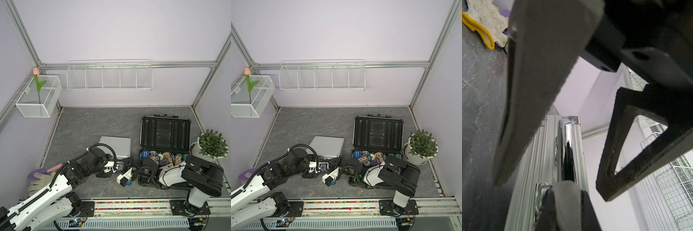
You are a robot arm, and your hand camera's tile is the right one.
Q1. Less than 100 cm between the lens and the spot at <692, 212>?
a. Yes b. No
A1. a. Yes

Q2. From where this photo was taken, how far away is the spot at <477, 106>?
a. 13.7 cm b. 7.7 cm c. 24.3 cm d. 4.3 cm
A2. c. 24.3 cm

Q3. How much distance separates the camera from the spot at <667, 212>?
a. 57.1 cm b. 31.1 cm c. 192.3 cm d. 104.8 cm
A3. a. 57.1 cm

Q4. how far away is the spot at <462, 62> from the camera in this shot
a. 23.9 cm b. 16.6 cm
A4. a. 23.9 cm

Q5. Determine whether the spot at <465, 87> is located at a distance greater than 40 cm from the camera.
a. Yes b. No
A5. b. No

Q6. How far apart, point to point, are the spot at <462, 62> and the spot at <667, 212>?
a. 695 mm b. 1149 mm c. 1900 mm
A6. a. 695 mm

